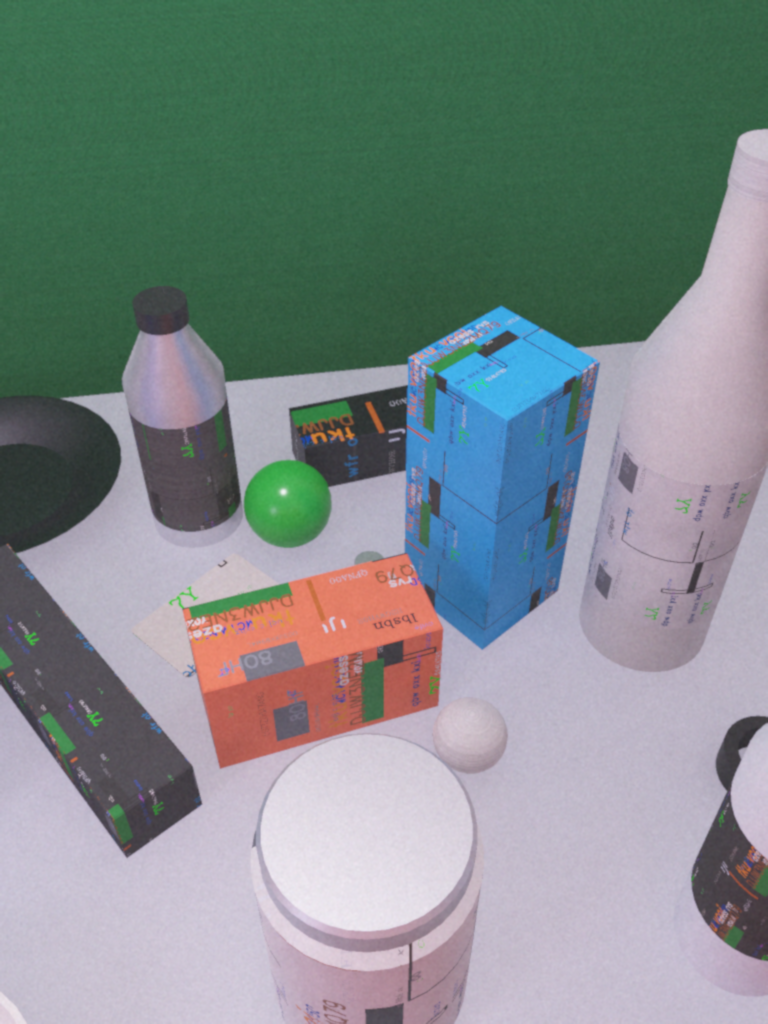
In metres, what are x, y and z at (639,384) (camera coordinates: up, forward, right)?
(0.060, 0.478, 0.121)

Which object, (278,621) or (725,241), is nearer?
(725,241)

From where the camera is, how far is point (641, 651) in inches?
22.75

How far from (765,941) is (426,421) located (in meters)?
0.285

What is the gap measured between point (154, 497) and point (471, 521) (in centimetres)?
21.7

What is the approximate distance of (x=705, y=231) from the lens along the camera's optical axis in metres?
0.899

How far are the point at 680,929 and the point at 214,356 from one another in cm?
39.5

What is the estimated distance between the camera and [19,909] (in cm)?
49.0

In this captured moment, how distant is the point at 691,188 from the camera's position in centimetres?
86.7

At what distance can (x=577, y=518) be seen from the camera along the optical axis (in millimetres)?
680

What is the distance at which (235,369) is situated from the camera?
92.2 centimetres

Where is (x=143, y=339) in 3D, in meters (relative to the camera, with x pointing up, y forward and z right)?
(0.097, 0.570, -0.136)

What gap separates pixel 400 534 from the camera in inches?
26.34

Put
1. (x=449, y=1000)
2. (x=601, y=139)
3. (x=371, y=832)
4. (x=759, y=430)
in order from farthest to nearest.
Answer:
(x=601, y=139), (x=759, y=430), (x=449, y=1000), (x=371, y=832)

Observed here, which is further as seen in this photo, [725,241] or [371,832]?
[725,241]

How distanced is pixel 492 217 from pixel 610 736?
0.479 metres

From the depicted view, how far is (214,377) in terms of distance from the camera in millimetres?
589
